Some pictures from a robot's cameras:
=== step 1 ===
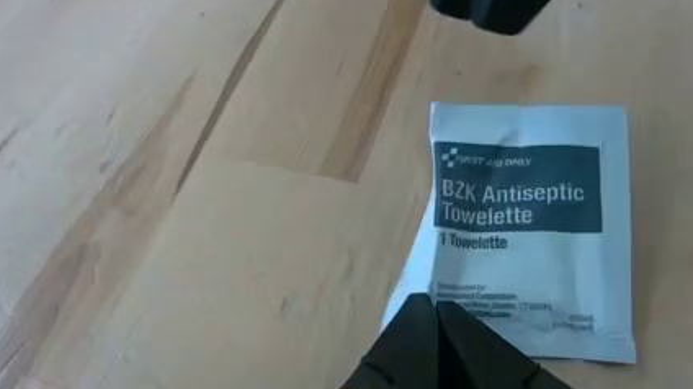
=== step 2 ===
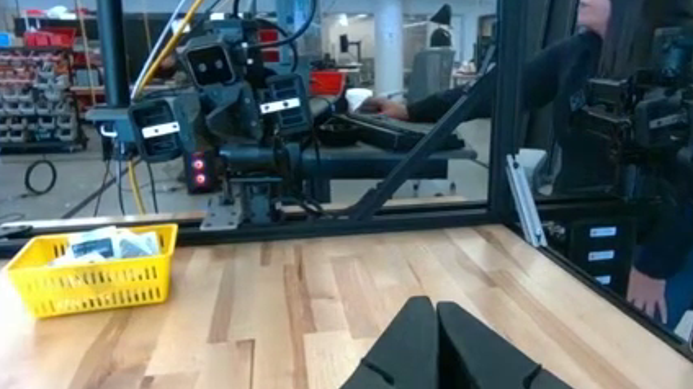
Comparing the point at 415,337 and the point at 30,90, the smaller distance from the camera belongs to the point at 415,337.
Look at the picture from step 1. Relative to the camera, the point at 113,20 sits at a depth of 17.1 cm.
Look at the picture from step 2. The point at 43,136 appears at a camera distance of 370.5 cm.
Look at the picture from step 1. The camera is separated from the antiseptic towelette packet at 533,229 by 11.0 cm.
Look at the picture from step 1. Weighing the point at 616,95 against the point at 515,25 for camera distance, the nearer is the point at 515,25.
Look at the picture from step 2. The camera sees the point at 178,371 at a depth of 36.2 cm.
